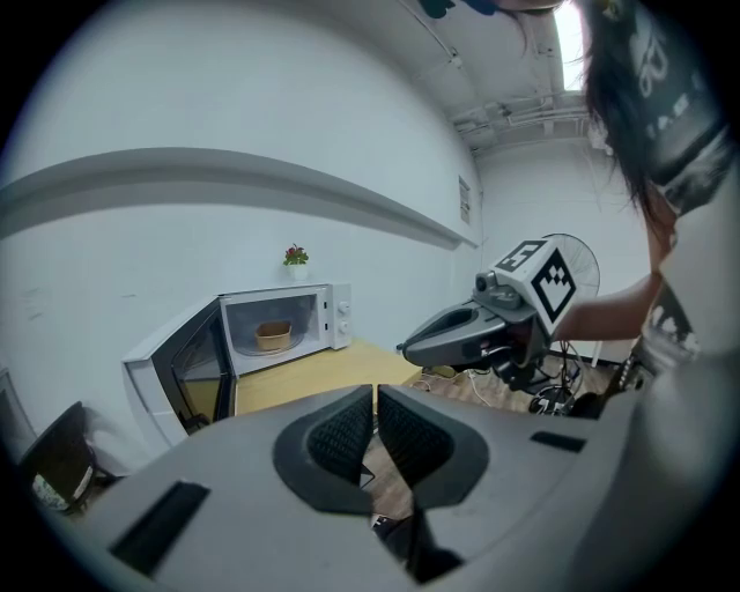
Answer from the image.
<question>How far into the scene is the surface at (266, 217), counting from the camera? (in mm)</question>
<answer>Maybe 692 millimetres.</answer>
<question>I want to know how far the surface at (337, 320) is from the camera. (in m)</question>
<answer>Depth: 0.618 metres.</answer>
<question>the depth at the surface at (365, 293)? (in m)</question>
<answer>Roughly 1.147 metres.</answer>
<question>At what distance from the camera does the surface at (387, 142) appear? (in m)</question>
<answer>I'd estimate 0.949 metres.</answer>
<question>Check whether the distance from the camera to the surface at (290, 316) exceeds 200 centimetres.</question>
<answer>no</answer>
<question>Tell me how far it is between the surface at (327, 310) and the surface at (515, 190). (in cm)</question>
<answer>roughly 310.3 centimetres</answer>
